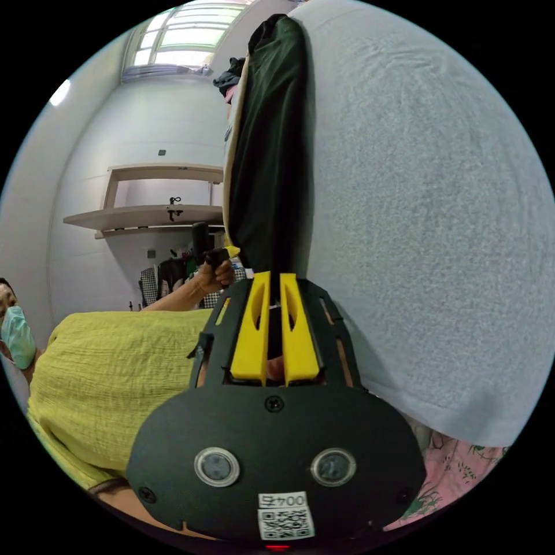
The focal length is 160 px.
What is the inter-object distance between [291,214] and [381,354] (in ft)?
0.636

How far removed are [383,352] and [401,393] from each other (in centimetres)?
4.8

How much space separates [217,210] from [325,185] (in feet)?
5.430

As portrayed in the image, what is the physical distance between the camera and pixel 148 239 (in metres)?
1.842

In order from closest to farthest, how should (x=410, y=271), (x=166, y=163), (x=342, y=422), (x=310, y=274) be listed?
(x=342, y=422) < (x=410, y=271) < (x=310, y=274) < (x=166, y=163)

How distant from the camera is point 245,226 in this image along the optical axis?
0.318 meters

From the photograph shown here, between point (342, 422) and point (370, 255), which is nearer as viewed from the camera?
point (342, 422)

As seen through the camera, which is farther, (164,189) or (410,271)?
(164,189)

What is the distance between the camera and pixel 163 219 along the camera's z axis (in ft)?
5.278

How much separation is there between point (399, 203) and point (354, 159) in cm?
6.6

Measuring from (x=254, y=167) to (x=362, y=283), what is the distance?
0.859 ft

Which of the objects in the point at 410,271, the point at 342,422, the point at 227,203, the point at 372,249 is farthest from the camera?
the point at 227,203

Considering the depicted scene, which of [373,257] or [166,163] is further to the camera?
[166,163]

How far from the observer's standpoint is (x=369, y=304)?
0.135 metres

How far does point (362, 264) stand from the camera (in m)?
0.138

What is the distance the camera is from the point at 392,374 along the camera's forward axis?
11.4 centimetres

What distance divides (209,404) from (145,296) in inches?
84.06

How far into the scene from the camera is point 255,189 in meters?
0.261

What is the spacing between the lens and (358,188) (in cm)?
12.7

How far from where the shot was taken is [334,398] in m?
0.046

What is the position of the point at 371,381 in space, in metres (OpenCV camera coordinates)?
(0.097, 0.104, 0.134)

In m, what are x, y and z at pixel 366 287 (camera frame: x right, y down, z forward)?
(0.081, 0.004, 0.136)

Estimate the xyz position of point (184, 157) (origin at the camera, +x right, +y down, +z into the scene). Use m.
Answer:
(-1.570, -2.077, 1.942)
